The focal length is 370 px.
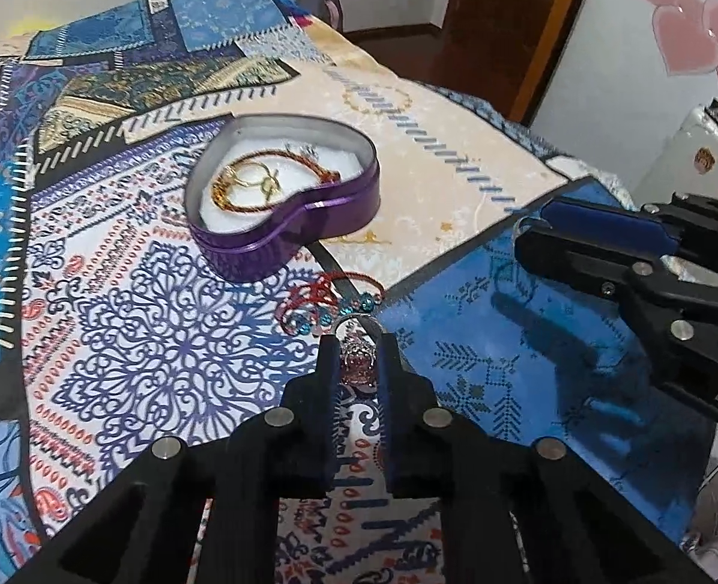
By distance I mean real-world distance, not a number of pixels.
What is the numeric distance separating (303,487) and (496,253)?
0.142m

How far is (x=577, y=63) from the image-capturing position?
80.7 centimetres

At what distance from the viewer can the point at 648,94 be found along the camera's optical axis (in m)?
0.669

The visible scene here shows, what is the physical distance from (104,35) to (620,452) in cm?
84.9

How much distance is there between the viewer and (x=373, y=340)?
0.511 ft

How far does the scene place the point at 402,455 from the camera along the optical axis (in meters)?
0.074

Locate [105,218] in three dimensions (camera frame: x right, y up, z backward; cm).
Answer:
(-15.7, 4.1, -18.7)

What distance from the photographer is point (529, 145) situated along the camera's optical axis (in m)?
0.239

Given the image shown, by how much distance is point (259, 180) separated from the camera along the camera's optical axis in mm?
180

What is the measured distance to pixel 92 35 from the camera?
42.0 centimetres

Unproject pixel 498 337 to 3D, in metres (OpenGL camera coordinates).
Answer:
(0.061, -0.021, -0.153)

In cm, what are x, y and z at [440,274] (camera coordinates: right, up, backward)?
(3.8, 0.8, -16.9)

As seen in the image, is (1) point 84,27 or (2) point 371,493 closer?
(2) point 371,493

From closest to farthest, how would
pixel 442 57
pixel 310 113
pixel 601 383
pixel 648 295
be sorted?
pixel 648 295 < pixel 601 383 < pixel 310 113 < pixel 442 57

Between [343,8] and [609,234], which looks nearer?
[609,234]

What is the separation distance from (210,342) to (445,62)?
1.967m

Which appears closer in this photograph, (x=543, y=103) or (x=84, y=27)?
(x=84, y=27)

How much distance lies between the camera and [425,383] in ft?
0.327

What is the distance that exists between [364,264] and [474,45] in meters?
2.018

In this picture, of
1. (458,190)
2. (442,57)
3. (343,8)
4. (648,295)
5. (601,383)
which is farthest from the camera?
(442,57)

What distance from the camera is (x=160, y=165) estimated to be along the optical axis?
20.9 centimetres

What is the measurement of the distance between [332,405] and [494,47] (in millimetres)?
2022

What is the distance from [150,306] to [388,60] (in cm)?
180.0
